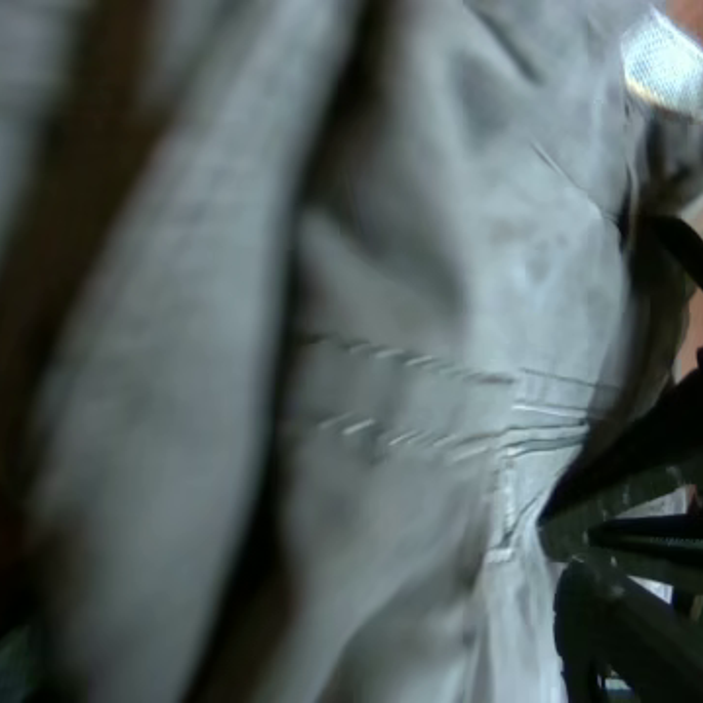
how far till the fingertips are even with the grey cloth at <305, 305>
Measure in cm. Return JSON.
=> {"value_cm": 2}
